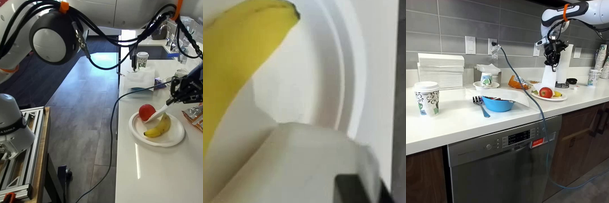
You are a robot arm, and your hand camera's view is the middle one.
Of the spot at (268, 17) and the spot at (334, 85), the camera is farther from the spot at (334, 85).
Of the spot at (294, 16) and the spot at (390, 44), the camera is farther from the spot at (390, 44).
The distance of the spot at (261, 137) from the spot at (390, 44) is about 121 mm.
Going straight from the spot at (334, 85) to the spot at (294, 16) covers 72 mm.
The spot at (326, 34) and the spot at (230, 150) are 93 mm apart.
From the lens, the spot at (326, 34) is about 327 mm away.
